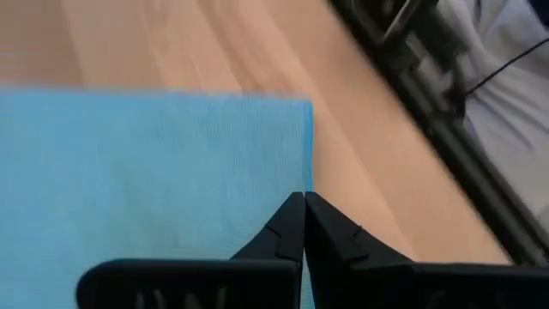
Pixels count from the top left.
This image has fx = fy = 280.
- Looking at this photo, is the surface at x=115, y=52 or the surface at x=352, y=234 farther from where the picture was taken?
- the surface at x=115, y=52
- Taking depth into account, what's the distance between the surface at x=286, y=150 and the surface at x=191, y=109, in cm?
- 6.8 centimetres
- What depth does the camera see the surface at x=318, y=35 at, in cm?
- 21.0 centimetres
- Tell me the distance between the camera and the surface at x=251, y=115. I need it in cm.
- 18.1 centimetres
